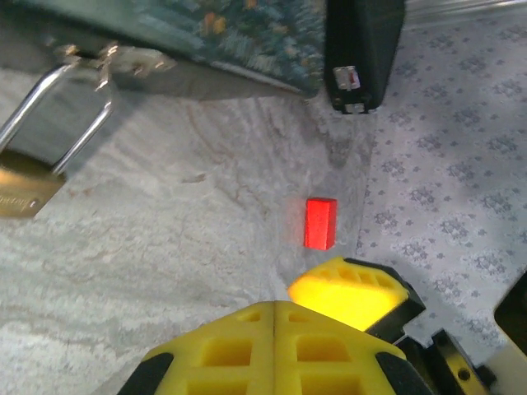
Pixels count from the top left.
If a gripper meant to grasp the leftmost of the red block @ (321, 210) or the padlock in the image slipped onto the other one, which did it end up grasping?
the red block
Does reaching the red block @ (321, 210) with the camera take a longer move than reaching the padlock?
yes
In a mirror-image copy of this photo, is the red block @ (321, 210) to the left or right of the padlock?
left
